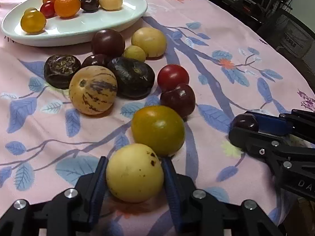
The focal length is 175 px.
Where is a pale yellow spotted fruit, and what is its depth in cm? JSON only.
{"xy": [135, 178], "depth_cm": 9.1}
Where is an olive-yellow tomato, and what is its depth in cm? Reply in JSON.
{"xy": [157, 130], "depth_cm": 11.9}
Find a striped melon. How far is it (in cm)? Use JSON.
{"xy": [92, 89], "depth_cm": 12.8}
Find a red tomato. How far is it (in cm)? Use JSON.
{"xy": [173, 75], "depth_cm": 16.2}
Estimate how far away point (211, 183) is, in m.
0.116
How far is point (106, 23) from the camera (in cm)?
24.5
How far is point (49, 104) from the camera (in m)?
0.152
